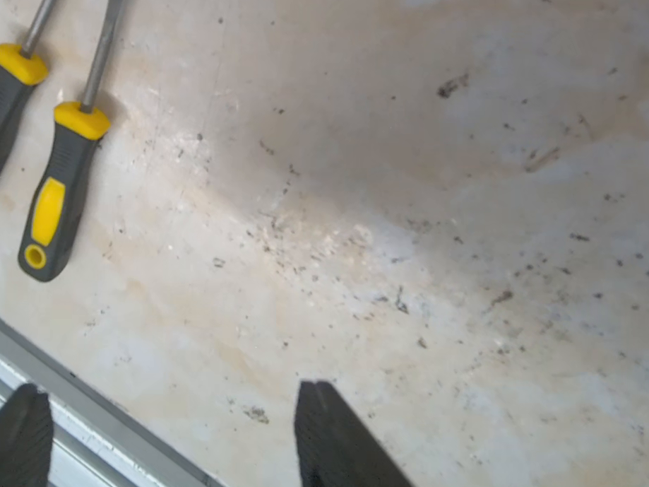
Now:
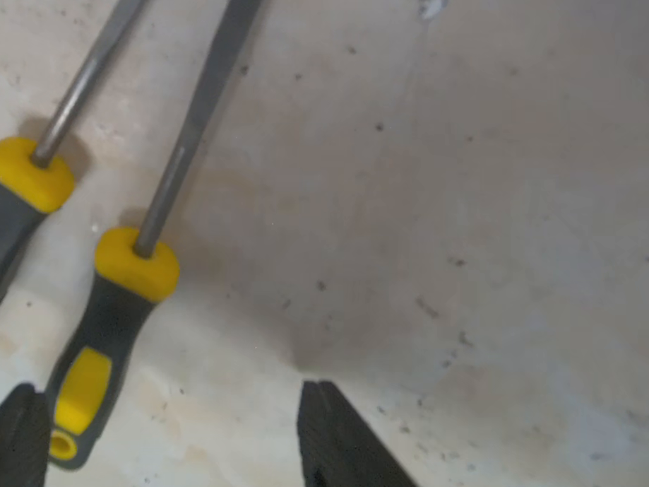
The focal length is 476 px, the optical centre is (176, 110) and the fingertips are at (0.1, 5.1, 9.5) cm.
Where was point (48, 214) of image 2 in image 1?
[31, 89]
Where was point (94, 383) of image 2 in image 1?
[55, 203]
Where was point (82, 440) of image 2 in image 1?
[49, 251]
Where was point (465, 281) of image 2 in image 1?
[286, 125]
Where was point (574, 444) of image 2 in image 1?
[378, 250]
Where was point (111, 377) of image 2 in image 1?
[66, 199]
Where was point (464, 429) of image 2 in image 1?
[305, 245]
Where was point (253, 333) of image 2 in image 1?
[162, 177]
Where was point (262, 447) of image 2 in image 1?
[176, 274]
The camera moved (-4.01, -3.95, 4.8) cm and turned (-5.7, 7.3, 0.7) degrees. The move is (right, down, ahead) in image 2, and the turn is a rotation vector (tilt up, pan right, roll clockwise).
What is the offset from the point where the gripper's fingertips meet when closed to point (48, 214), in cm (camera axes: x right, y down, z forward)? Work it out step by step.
In image 1: (31, 89)
Lens distortion: small
Without the rotation = (31, 89) rotated by (5.7, -7.3, -0.7) degrees = (-41, 41)
Disparity in y = 41 - 214 = -173 px
Pixels from centre = 41 - 110 = -69 px
Depth = (focal length * move down - pixels from centre * move ahead) / disparity = (476 * (-3.95) - (-69) * 4.8) / (-173) = (-1880.2 - (-331.2)) / (-173) = -1549 / (-173) = 9.0 cm
Right of the camera: about -2.4 cm
Down from the camera: about 1.8 cm
From the fingertips = (right, down, depth) - fingertips = (-2.4, 1.8, 9.0) - (0.1, 5.1, 9.5) = (-2.5, -3.3, -0.5) cm
Is that point where the fingertips would close? no
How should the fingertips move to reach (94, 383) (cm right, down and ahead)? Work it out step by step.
In image 1: (55, 203)
Lens distortion: small
Without the rotation = (55, 203) rotated by (5.7, -7.3, -0.7) degrees = (-9, 159)
Disparity in y = 159 - 383 = -224 px
Pixels from centre = 159 - 110 = 49 px
Depth = (focal length * move down - pixels from centre * move ahead) / disparity = (476 * (-3.95) - 49 * 4.8) / (-224) = (-1880.2 - 235.2) / (-224) = -2115.4 / (-224) = 9.4 cm
Right of the camera: about -1.6 cm
Down from the camera: about 5.0 cm
From the fingertips = (right, down, depth) - fingertips = (-1.6, 5.0, 9.4) - (0.1, 5.1, 9.5) = (-1.7, -0.1, -0.1) cm
Is that point where the fingertips would close? yes
